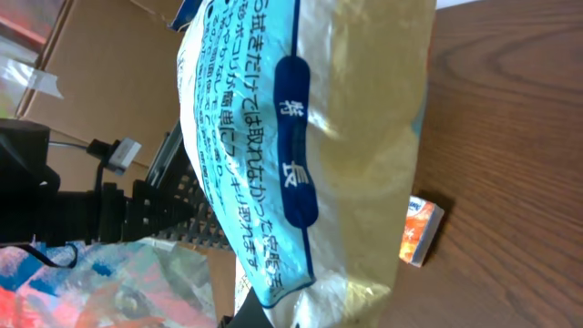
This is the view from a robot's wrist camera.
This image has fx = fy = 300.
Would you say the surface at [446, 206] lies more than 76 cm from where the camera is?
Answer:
No.
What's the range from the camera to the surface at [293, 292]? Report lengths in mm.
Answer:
Looks like 66 mm.
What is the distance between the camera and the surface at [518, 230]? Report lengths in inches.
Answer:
It's about 10.8 in away.
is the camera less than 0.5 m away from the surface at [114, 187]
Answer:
Yes.
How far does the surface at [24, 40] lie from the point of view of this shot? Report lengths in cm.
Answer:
Approximately 71.8 cm.
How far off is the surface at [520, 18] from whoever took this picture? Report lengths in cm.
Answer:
Roughly 36.6 cm.
